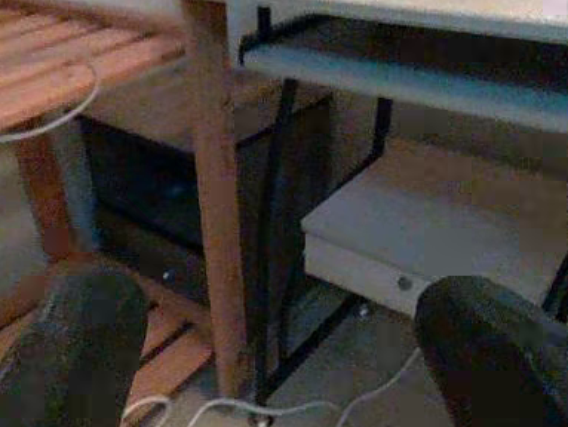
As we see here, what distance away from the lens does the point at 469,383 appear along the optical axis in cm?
8.9

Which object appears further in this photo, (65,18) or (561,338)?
(65,18)

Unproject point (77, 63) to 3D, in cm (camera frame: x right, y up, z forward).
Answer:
(-21.2, 15.4, 61.1)

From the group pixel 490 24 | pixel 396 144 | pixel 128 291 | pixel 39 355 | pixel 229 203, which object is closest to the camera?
pixel 39 355

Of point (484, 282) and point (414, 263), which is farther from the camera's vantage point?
point (414, 263)

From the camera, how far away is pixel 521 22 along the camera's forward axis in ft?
1.422

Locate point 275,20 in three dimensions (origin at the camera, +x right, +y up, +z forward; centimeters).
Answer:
(-1.0, 19.0, 60.7)

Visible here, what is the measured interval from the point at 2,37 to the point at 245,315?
485 mm

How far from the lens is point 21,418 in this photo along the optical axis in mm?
60

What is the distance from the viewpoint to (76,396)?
0.219 ft

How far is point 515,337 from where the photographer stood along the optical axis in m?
0.078

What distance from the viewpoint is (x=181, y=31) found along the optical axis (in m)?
0.655

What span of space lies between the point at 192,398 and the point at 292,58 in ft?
2.091

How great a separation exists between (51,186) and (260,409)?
0.521 m

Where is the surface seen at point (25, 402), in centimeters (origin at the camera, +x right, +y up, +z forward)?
(-2.8, -2.0, 6.1)

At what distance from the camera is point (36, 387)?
2.49 inches

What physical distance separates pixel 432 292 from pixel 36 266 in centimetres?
107.0

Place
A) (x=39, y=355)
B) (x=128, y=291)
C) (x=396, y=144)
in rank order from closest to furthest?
(x=39, y=355) < (x=128, y=291) < (x=396, y=144)

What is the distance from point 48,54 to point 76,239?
538mm

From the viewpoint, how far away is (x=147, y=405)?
2.811 feet

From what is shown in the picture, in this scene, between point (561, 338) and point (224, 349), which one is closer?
point (561, 338)

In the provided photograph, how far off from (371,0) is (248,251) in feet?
1.428

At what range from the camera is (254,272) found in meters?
0.867
